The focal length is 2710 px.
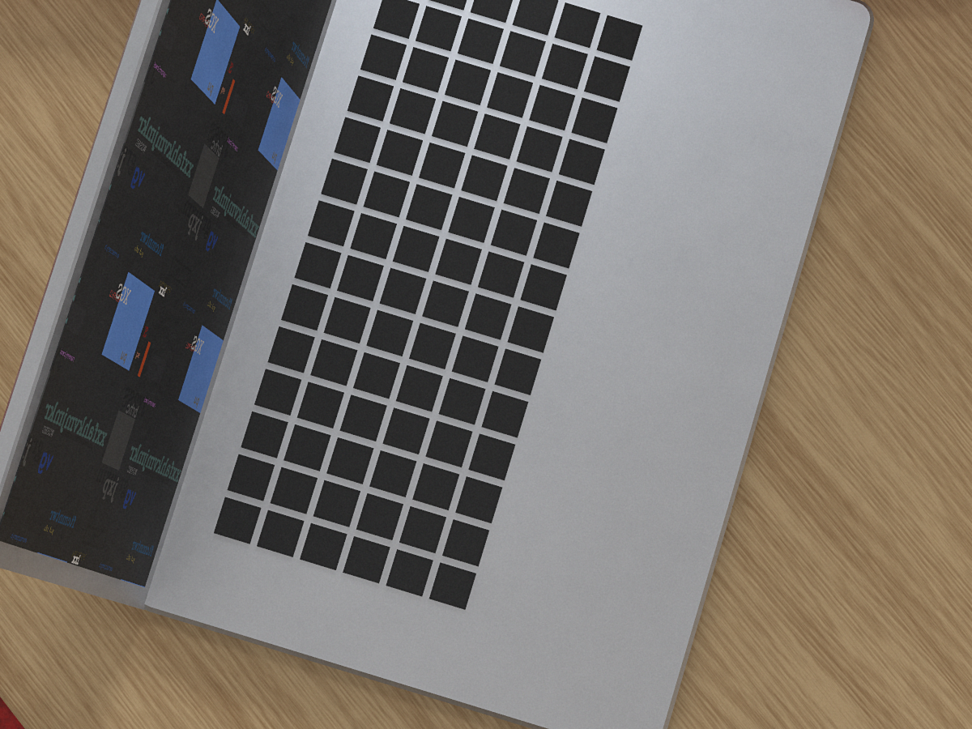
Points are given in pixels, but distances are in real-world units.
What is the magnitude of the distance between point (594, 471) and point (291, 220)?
16.8 centimetres

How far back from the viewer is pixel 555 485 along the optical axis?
1.148 meters

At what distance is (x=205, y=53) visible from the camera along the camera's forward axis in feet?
3.356

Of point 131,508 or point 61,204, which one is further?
point 61,204

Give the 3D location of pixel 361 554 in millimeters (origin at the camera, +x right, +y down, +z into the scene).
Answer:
(-52, 80, 1143)

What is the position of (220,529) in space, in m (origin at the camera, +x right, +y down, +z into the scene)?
(-0.112, 0.070, 1.144)

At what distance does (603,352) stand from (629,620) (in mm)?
114

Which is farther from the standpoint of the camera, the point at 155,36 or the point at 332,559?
the point at 332,559

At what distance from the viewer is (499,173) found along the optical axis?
1.164 m

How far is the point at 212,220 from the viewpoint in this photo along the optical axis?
1.087m

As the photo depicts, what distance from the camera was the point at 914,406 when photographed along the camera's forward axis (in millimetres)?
1166

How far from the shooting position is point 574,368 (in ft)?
3.788

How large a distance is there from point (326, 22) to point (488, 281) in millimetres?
132

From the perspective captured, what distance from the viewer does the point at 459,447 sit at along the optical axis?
3.770 ft

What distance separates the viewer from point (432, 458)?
1.148 meters

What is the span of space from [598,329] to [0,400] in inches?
10.17

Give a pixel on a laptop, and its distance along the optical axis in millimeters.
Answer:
(428, 331), 1155 millimeters

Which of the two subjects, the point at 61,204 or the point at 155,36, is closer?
the point at 155,36
